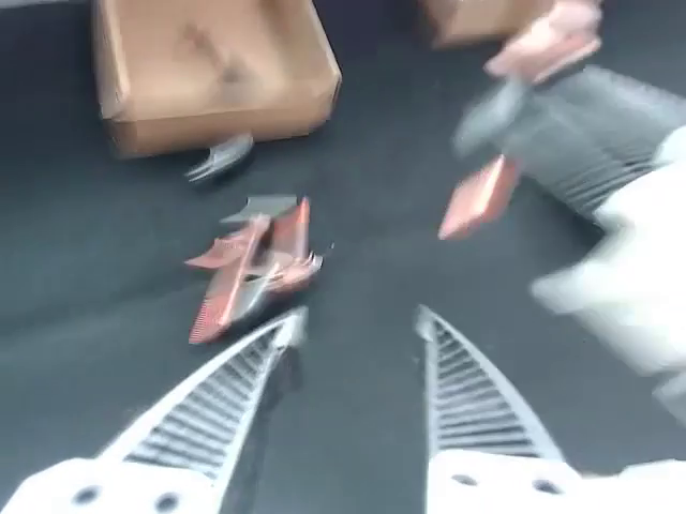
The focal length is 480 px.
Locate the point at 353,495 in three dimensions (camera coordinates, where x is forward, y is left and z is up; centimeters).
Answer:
(27.6, -0.5, -13.7)

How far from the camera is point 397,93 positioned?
1.573ft

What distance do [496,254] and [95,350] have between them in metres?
0.293

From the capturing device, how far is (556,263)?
15.12 inches

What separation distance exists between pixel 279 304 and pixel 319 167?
5.35 inches

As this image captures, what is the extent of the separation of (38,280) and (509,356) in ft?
1.061

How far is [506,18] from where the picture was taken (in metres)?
0.511

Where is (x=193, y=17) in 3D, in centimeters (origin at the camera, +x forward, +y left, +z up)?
(44.6, 13.9, 21.7)

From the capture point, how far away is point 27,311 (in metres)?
0.311

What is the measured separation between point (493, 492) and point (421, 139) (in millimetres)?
401

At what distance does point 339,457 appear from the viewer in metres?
0.286

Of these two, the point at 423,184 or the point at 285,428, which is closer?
the point at 285,428

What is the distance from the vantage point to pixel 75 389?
0.943ft

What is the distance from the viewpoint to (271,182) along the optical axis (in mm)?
396

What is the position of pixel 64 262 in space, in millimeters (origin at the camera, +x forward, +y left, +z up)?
(333, 192, -6)

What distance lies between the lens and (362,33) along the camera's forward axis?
52.7 cm

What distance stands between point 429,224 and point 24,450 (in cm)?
30.6

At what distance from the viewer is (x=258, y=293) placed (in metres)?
0.315

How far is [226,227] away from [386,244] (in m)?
0.122
